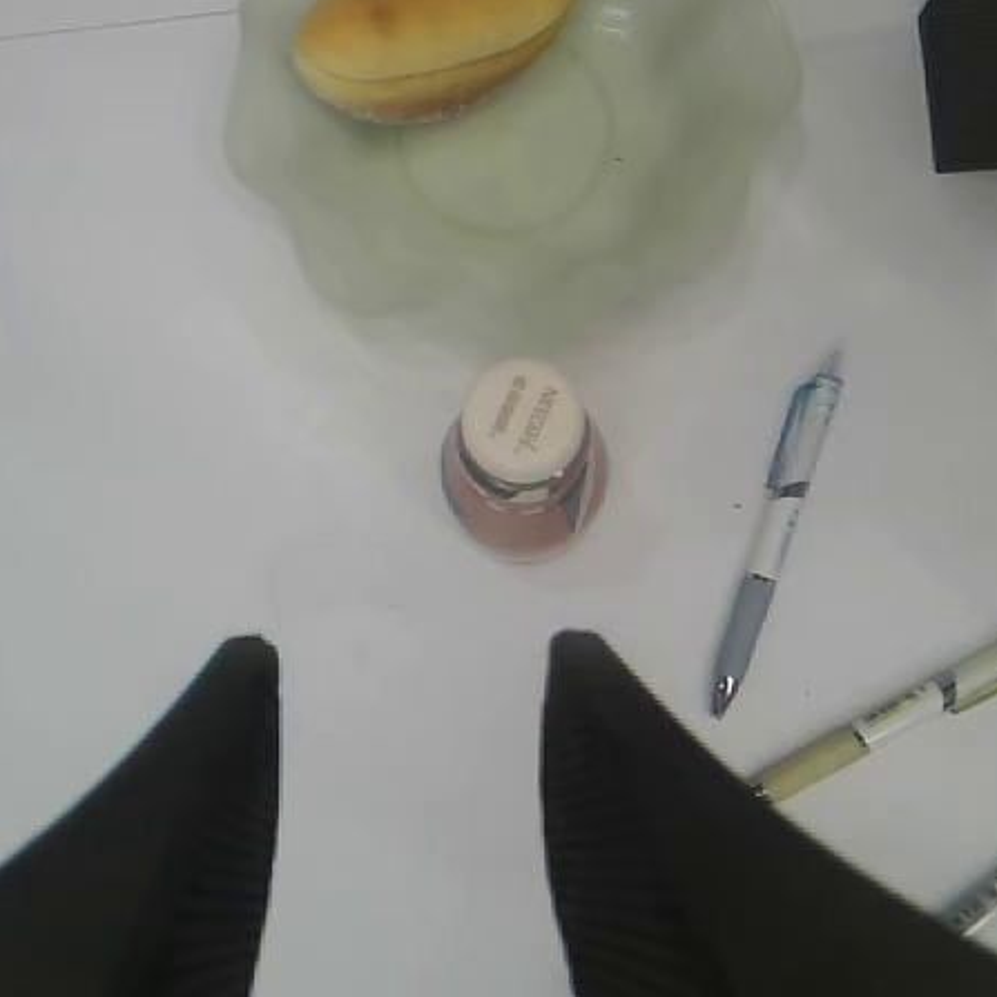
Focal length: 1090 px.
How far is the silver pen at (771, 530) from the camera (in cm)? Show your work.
Actual size ≈ 14.7 cm
Opposite edges: (711, 710), (830, 355)
Size in the image = √((830 - 711)² + (710 - 355)²) = 374 px
Distance from the camera = focal length · actual size / size in the image = 1090 · 14.7 / 374 = 42.8 cm
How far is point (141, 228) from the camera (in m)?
0.487
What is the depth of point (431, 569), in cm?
44.1
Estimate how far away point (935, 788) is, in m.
0.402
